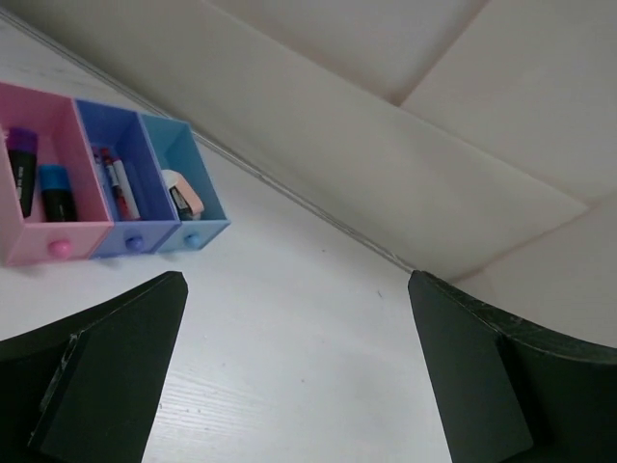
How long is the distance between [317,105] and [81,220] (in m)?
0.41

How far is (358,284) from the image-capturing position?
75.0 centimetres

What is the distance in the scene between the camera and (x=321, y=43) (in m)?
0.57

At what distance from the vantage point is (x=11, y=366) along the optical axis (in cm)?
6.4

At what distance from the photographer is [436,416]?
27.68 inches

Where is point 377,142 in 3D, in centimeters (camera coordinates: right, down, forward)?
(12.2, -17.4, 69.4)

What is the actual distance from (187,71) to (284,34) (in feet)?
0.56

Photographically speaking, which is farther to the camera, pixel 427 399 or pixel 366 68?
pixel 427 399

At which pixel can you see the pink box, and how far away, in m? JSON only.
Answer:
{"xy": [71, 124], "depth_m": 0.404}

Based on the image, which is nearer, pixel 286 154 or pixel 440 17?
pixel 440 17

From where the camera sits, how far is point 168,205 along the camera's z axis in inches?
16.88

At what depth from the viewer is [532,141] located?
0.69m

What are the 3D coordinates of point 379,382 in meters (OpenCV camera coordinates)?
(0.115, 0.246, 0.636)

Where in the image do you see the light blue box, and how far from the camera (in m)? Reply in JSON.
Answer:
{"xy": [199, 178], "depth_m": 0.514}

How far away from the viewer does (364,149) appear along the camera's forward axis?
708 millimetres

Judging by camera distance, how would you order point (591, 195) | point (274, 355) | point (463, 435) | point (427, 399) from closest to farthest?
point (463, 435) → point (274, 355) → point (427, 399) → point (591, 195)

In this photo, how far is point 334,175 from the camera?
76.1 centimetres

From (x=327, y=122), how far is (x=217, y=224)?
0.31 metres

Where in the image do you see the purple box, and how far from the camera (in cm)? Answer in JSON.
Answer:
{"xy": [135, 144], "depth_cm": 46.9}

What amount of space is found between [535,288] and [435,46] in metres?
0.62
